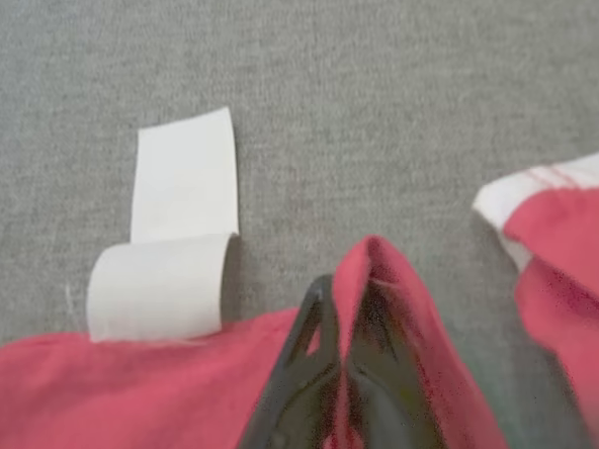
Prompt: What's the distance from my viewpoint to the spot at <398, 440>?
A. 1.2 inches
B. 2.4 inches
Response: B.

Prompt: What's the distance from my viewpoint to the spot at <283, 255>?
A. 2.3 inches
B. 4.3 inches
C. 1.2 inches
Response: B.

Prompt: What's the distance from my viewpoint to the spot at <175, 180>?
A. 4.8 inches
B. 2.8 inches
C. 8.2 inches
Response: A.

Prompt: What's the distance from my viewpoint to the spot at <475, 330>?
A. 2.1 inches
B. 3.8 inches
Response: B.

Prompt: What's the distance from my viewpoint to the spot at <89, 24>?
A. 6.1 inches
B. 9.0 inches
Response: A.

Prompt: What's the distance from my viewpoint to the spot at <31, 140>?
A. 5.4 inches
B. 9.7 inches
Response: A.

